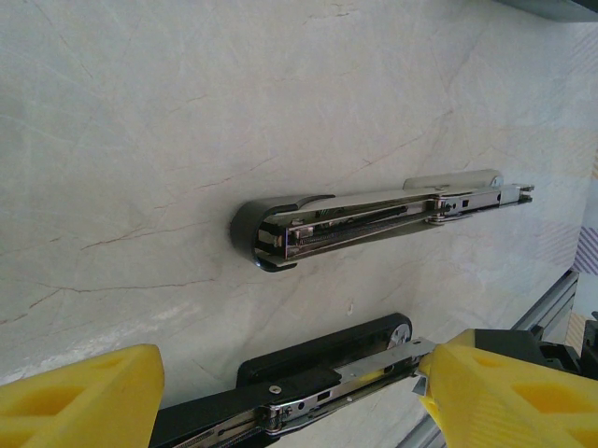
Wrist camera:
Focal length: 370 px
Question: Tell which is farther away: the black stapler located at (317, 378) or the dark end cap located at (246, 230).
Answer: the black stapler

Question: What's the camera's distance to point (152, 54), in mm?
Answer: 128 mm

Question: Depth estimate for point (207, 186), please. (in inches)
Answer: 6.0 in

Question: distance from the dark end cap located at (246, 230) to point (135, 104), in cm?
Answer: 6.2 cm

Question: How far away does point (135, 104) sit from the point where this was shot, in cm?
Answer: 12.7 cm

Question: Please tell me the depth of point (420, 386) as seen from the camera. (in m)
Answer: 0.221 m

